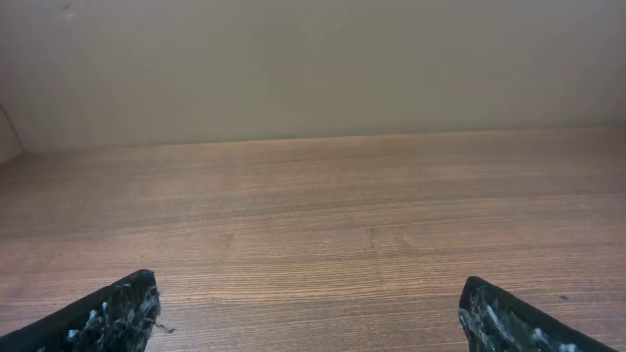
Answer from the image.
the spot at (566,295) further than 10 centimetres from cam
Answer: Yes
the spot at (366,63) further than 79 centimetres from cam
Answer: No
the spot at (35,260) further than 20 centimetres from cam
Answer: Yes
the spot at (318,65) further than 100 centimetres from cam
Answer: No
the spot at (549,57) further than 120 centimetres from cam
Answer: No
the spot at (220,335) further than 20 centimetres from cam
Answer: Yes
